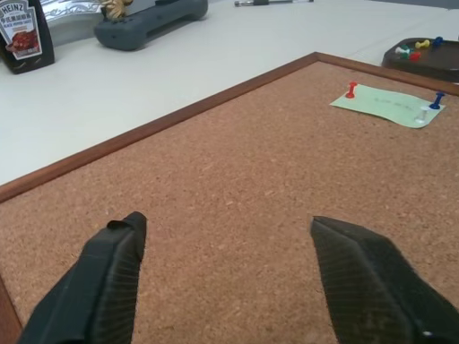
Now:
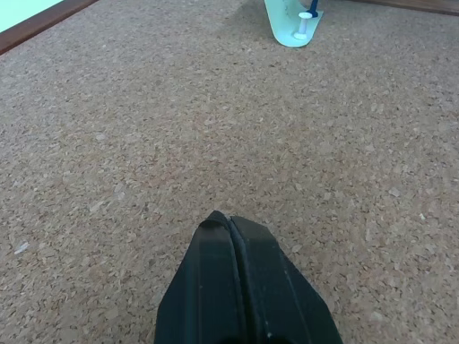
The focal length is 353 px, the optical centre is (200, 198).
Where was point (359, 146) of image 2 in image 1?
[436, 194]
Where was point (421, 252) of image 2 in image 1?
[454, 252]
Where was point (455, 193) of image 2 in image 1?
out of view
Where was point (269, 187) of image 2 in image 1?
[368, 203]
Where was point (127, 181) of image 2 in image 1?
[286, 184]
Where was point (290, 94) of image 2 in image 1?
[398, 157]
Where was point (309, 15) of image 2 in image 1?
[430, 108]
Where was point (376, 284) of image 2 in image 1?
[417, 259]
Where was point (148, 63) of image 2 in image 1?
[307, 124]
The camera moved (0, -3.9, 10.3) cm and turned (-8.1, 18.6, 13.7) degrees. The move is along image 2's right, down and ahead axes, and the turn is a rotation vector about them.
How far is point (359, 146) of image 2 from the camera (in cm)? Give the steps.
Same point in image 1: (436, 194)
Lens distortion: small
Corrected for the turn = (436, 194) rotated by (8.1, -18.6, -13.7) degrees = (287, 111)
Shift in x = 287 − 359 = -72 px
Pixels from centre = 287 − 200 = 87 px
Depth = (focal length × move right − pixels from centre × move ahead) ÷ shift = (353 × 0 − 87 × 10.3) ÷ (-72) = (0 − 896.1) ÷ (-72) = -896.1 ÷ (-72) = 12.4 cm
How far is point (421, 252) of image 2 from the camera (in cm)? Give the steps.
Same point in image 1: (454, 252)
Lens distortion: small
Corrected for the turn = (454, 252) rotated by (8.1, -18.6, -13.7) degrees = (308, 158)
Shift in x = 308 − 421 = -113 px
Pixels from centre = 308 − 200 = 108 px
Depth = (focal length × move right − pixels from centre × move ahead) ÷ shift = (353 × 0 − 108 × 10.3) ÷ (-113) = (0 − 1112.4) ÷ (-113) = -1112.4 ÷ (-113) = 9.8 cm
